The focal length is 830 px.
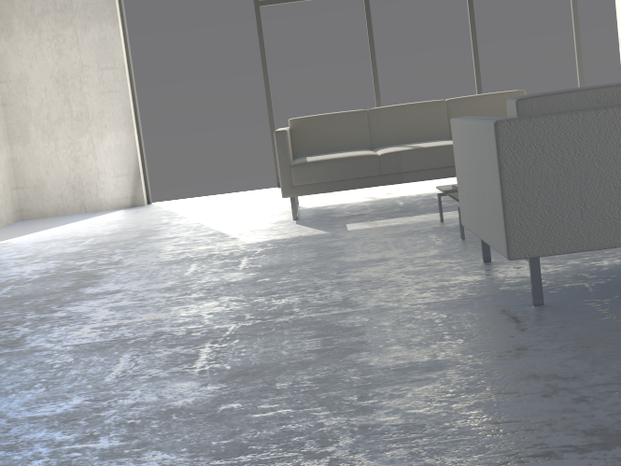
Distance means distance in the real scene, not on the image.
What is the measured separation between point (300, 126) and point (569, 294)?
344 cm

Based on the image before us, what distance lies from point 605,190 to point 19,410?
5.98 ft

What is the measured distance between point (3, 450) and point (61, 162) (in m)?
6.10

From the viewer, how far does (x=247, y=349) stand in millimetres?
2536

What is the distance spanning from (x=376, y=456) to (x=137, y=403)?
759 millimetres

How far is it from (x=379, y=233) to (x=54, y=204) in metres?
4.34

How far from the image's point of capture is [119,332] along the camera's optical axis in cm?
295

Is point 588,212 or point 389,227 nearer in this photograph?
point 588,212

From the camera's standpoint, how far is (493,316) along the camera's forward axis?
2.57 m

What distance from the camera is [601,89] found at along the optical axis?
2.58 m

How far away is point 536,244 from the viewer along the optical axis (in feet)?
8.47

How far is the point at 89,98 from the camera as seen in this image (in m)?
7.63

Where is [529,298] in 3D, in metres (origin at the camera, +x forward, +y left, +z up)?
(2.73, -0.72, -0.21)

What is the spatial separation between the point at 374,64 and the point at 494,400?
6.18 meters

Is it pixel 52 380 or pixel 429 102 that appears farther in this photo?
pixel 429 102

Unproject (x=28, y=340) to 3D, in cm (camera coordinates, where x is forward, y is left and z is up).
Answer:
(300, 102, -39)

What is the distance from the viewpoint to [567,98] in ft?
8.47

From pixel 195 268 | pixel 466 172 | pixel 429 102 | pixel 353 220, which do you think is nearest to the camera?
pixel 466 172

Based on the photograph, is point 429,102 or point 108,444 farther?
point 429,102

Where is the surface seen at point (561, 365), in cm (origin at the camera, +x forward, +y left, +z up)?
(206, -62, -32)

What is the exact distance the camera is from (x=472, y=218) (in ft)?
10.2

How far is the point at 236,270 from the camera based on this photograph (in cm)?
388

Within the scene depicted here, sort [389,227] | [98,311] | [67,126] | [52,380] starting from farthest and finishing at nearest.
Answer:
[67,126]
[389,227]
[98,311]
[52,380]
